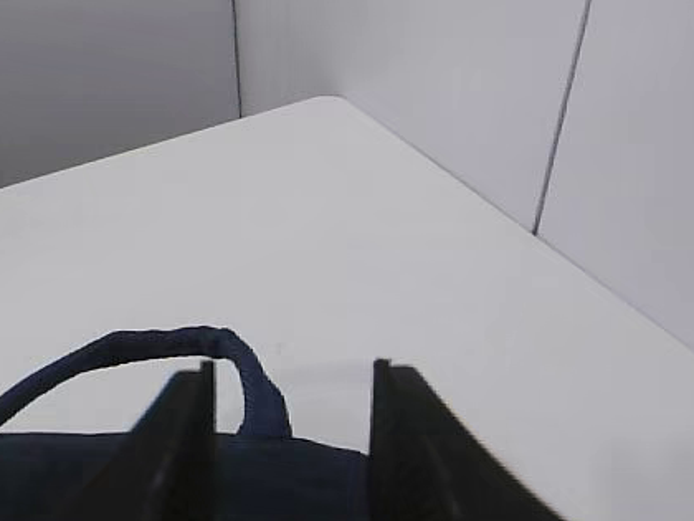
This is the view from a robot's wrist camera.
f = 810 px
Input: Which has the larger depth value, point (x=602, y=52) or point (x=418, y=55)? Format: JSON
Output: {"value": "point (x=418, y=55)"}
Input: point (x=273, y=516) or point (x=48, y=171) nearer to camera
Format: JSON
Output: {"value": "point (x=273, y=516)"}
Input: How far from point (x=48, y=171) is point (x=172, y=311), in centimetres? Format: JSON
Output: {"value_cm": 52.6}
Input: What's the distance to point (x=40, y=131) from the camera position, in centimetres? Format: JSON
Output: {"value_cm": 100.3}
